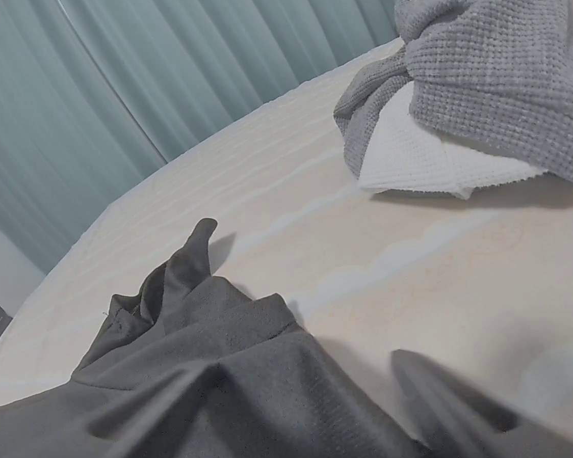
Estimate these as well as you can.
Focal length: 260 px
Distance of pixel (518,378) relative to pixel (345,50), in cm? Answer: The distance is about 132.6 centimetres.
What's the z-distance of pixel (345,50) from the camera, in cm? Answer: It's 104.4 centimetres away.
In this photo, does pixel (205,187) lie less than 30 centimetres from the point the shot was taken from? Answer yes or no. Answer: No
